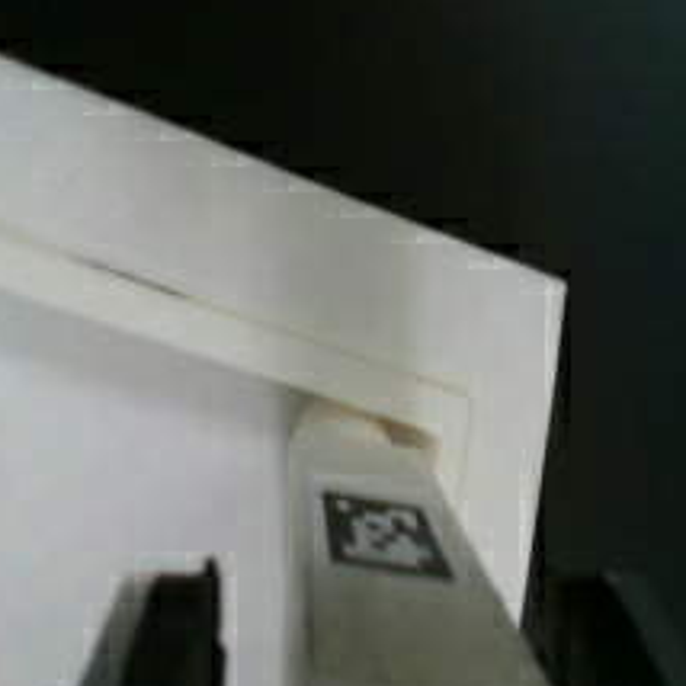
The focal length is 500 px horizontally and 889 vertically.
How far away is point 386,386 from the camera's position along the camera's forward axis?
0.123 metres

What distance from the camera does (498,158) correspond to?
0.493 feet

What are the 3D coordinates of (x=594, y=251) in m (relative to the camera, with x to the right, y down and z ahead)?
(0.078, -0.016, 0.156)

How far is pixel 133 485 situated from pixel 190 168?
60 mm

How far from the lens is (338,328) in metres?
0.121

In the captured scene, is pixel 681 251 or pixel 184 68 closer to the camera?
pixel 184 68

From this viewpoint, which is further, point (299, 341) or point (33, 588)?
point (33, 588)

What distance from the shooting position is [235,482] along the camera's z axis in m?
0.147

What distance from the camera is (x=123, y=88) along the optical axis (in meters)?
0.136

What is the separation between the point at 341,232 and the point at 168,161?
0.040 meters

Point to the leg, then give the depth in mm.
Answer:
(383, 540), 77 mm

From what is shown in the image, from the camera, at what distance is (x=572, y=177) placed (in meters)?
0.154

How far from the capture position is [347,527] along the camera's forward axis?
0.078 m

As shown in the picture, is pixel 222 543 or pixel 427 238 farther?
pixel 222 543

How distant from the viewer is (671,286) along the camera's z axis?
0.161 metres

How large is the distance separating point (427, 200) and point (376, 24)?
32 millimetres

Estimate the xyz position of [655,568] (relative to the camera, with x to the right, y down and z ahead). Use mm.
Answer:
(104, 42, 169)
